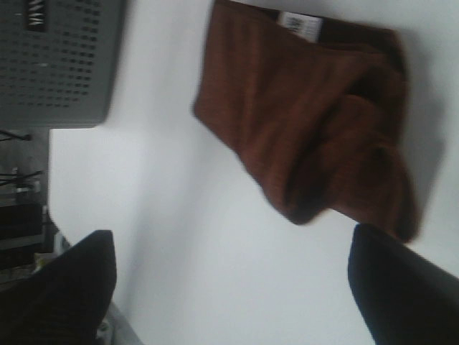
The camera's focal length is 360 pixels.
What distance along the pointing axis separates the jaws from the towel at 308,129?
3.1 in or so.

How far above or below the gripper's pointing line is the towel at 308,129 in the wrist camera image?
It's 0.8 in up.

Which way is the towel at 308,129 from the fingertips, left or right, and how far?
Around 1.7 in to the right.

